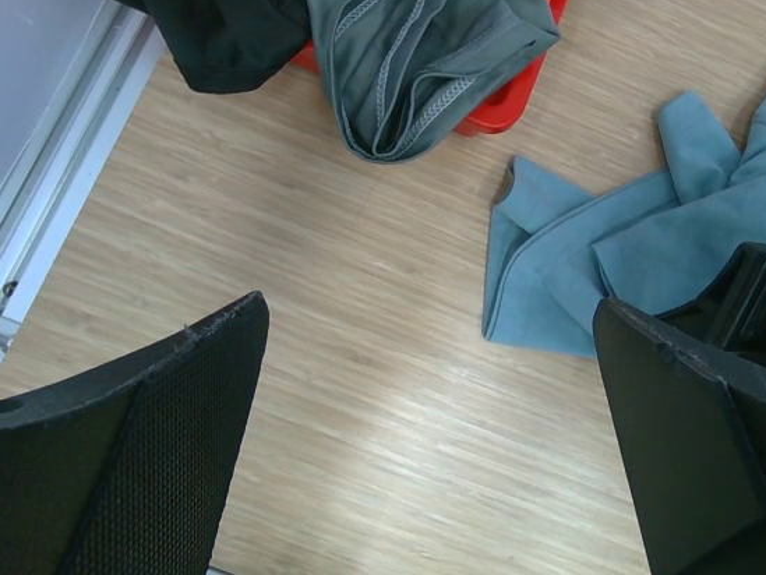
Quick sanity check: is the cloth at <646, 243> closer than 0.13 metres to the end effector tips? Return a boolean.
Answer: false
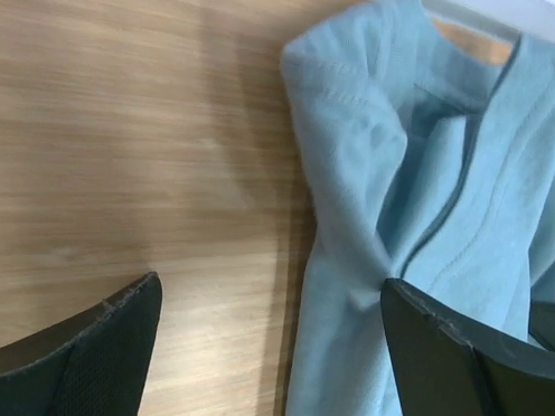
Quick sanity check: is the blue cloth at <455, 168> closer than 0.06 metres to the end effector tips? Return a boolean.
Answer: false
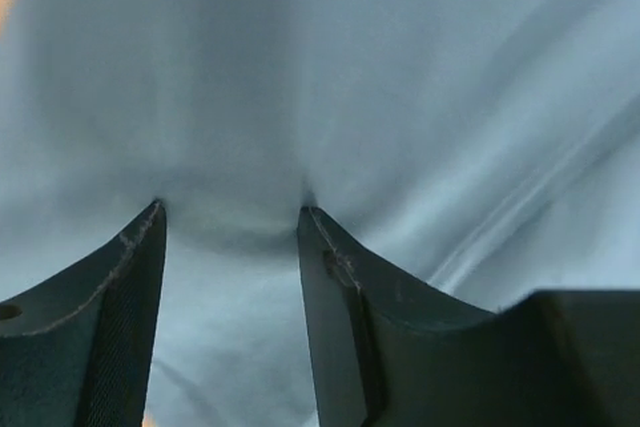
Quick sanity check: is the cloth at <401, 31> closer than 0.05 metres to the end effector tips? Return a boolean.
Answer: false
